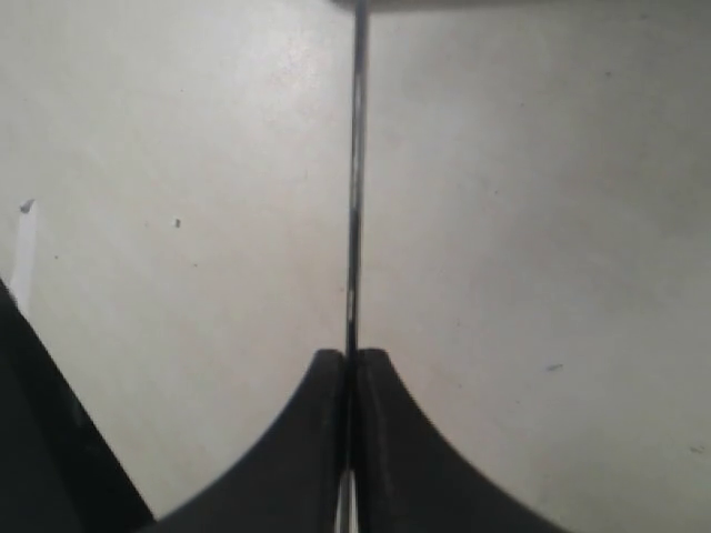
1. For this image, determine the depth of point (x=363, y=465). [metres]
0.086 metres.
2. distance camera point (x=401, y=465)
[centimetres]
7.4 centimetres.
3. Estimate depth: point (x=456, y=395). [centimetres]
18.0 centimetres.
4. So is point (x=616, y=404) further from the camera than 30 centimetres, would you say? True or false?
False.
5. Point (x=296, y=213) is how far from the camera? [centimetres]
22.3 centimetres.
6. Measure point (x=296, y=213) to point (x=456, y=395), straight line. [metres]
0.094 metres.
